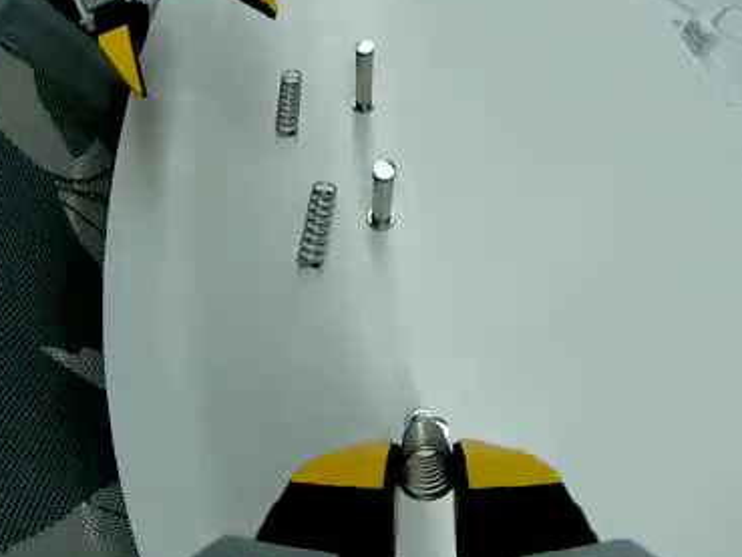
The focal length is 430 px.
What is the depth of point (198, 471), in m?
0.188
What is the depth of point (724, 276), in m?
0.282
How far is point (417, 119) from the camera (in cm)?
29.2
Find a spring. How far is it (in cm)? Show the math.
Position in the image: (314, 238)
Opposite edges: (309, 266), (326, 181)
Size in pixels = √((326 − 309)² + (266 − 181)²) = 87 px
Actual size ≈ 5.3 cm
Distance from the camera = focal length × actual size ÷ size in pixels = 430 × 5.3 ÷ 87 = 26.2 cm
